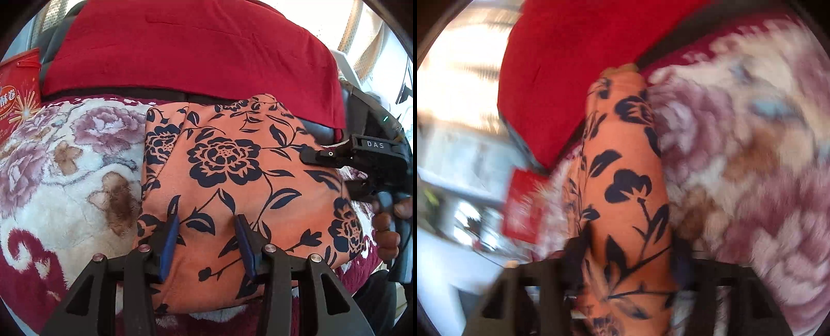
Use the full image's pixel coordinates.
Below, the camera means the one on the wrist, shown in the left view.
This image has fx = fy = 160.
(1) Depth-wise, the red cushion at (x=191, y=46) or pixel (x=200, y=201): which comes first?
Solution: pixel (x=200, y=201)
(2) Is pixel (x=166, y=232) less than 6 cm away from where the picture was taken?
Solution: no
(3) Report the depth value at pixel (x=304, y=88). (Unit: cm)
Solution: approximately 48.2 cm
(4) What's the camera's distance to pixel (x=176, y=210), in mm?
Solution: approximately 118 mm
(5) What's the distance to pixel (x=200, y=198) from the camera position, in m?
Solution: approximately 0.123 m
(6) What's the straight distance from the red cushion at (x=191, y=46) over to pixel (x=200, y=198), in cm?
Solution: approximately 50.7 cm
